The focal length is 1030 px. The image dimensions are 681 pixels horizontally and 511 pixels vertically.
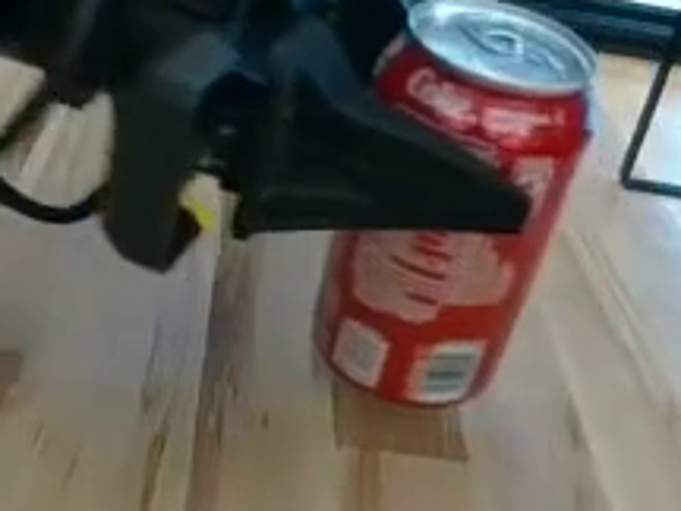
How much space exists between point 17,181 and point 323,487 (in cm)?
20.0

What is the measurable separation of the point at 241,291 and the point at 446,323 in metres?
0.095

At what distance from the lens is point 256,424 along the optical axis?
327mm

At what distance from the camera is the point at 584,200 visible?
52.3 centimetres

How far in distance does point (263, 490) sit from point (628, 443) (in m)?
0.134

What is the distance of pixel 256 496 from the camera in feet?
0.984

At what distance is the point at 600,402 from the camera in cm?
37.8

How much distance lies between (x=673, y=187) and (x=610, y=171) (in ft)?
0.108

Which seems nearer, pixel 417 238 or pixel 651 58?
pixel 417 238

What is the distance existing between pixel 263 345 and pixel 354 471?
0.216 ft

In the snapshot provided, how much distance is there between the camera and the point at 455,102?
29.0 cm

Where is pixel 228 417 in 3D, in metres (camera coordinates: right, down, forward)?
(-0.037, 0.052, 0.327)

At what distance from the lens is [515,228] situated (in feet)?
0.960

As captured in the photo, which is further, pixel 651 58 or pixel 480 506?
pixel 651 58

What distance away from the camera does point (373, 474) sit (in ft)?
1.047

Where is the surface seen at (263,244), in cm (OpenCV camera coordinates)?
(-3.3, -0.5, 42.2)

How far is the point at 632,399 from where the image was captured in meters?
0.384

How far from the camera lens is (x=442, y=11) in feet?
1.038

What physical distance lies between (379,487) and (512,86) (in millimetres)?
126

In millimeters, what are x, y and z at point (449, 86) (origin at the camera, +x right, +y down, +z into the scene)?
(30, -48, 291)
